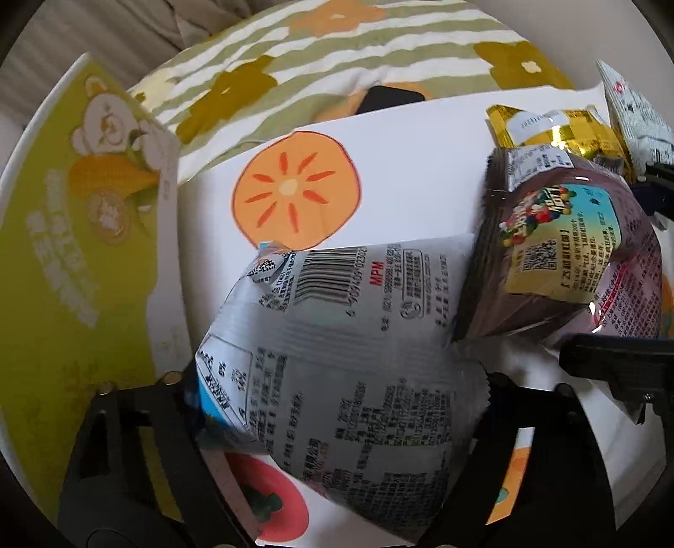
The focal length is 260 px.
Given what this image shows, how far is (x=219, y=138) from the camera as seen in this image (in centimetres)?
42.7

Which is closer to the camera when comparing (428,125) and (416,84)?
(428,125)

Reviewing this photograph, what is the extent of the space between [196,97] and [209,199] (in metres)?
0.603

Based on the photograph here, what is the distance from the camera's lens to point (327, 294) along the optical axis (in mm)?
75

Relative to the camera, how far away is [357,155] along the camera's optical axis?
14.9 centimetres

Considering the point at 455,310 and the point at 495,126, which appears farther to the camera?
the point at 495,126

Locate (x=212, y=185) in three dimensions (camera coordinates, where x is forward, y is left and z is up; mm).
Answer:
(165, 87, 52)

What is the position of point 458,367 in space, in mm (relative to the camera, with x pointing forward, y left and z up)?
(65, -35, -31)

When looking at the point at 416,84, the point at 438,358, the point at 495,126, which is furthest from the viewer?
the point at 416,84

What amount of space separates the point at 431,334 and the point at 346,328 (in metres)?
0.025

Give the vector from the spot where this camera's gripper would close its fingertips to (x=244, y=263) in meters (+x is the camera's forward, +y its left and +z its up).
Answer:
(0.013, 0.052, 0.032)

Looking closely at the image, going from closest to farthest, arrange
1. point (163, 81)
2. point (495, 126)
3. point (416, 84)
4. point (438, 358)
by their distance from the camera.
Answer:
1. point (438, 358)
2. point (495, 126)
3. point (416, 84)
4. point (163, 81)

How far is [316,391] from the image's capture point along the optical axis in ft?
0.199

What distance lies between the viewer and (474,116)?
0.143 metres

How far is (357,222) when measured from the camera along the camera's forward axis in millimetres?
137

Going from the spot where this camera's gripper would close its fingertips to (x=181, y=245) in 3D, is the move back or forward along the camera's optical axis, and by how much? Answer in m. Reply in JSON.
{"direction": "forward", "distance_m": 0.025}

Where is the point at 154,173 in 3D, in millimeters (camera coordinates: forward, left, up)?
(129, 115, 55)

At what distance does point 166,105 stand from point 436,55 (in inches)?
28.82

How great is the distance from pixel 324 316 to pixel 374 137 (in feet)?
0.414

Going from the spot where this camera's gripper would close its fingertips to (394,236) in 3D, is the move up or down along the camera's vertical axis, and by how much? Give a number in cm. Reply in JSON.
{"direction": "up", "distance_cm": 4.7}

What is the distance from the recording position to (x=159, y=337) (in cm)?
10.1

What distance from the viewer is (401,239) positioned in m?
0.130

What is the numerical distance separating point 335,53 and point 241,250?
55.5 cm

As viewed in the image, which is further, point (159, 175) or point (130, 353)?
point (159, 175)

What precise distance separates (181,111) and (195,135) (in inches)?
6.83

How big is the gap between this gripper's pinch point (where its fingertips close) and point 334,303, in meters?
0.062

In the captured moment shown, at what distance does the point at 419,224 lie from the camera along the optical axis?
130mm
